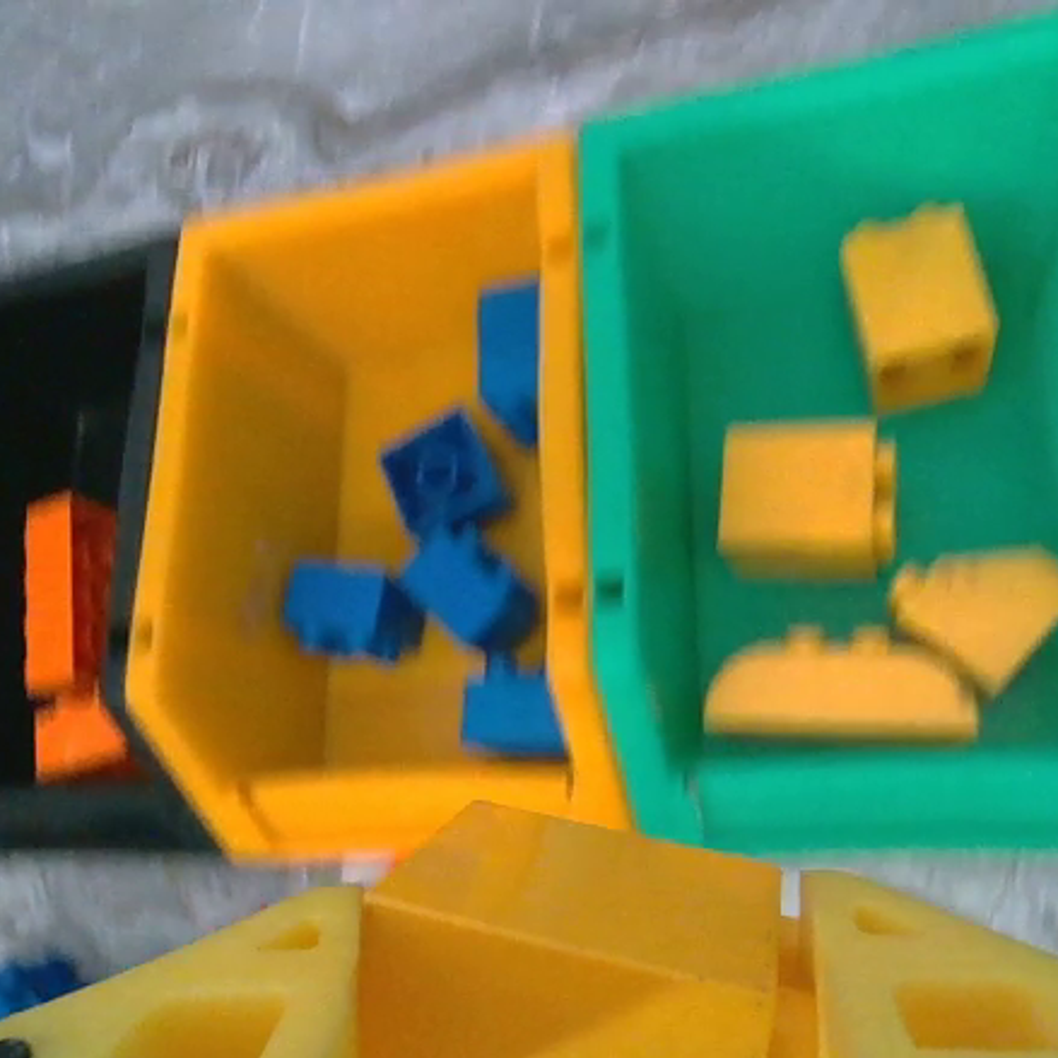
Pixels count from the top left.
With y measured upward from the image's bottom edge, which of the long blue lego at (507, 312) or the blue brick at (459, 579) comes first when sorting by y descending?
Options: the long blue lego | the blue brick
the long blue lego
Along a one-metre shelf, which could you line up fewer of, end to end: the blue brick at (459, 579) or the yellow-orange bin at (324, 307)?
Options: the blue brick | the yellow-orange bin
the yellow-orange bin
